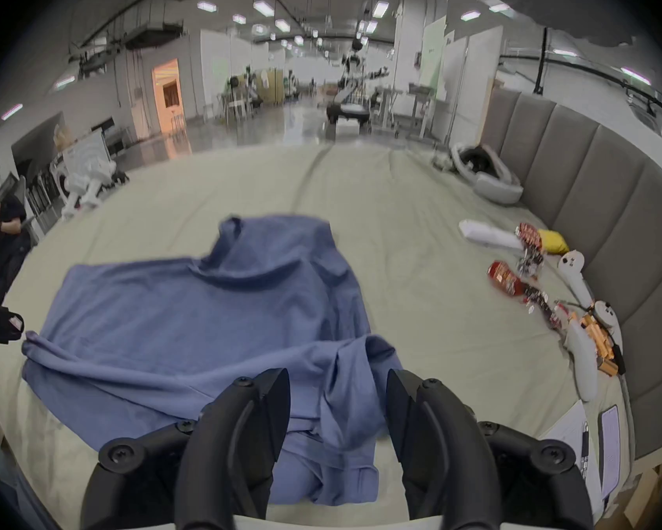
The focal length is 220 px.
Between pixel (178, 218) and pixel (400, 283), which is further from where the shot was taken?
Pixel (178, 218).
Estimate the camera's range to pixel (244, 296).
Approximately 10.2 in.
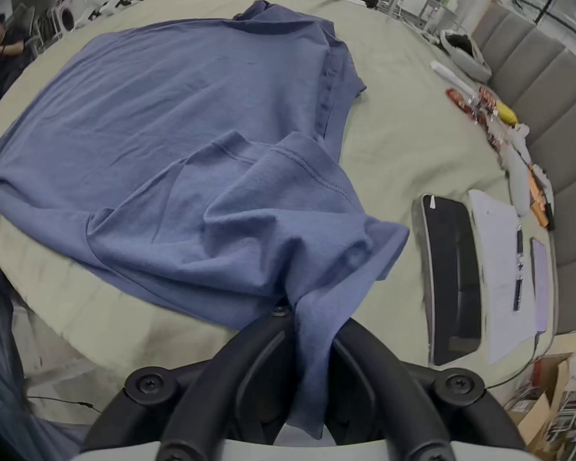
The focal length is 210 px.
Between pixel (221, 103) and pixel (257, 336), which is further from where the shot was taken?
Pixel (221, 103).
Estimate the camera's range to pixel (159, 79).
Approximately 7.6 in.
